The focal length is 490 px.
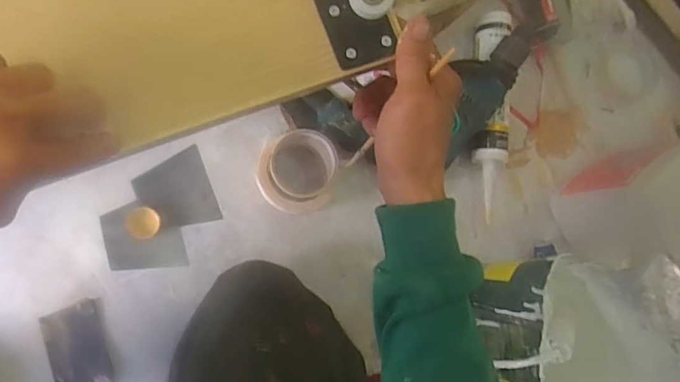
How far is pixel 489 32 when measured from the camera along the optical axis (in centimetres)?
71.3

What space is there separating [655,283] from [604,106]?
39.1cm

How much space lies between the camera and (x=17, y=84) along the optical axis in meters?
0.227

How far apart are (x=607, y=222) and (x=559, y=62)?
0.852 feet

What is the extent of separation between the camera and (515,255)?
737mm

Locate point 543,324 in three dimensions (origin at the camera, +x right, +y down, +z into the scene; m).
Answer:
(0.202, 0.133, 0.516)

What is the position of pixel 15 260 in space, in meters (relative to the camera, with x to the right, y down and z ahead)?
(-0.424, 0.092, 0.611)

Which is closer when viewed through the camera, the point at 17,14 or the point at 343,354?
the point at 17,14

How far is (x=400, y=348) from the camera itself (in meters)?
0.343

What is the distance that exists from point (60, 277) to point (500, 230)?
0.615 meters

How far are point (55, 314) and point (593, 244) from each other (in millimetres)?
712

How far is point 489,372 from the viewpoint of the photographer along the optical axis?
1.080 ft

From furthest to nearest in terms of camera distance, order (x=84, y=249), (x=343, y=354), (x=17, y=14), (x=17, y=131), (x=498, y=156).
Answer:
1. (x=498, y=156)
2. (x=84, y=249)
3. (x=343, y=354)
4. (x=17, y=14)
5. (x=17, y=131)

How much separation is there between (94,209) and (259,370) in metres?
0.325

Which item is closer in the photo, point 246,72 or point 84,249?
point 246,72

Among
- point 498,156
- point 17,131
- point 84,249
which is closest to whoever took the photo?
point 17,131

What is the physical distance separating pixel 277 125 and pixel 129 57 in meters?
0.378

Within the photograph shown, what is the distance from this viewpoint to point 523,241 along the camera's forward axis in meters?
0.746

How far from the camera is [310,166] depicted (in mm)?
687

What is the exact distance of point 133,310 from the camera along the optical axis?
637 mm

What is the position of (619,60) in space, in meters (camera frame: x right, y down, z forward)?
(0.423, -0.200, 0.776)

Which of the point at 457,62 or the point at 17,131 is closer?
the point at 17,131

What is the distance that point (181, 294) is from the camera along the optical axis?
650 mm
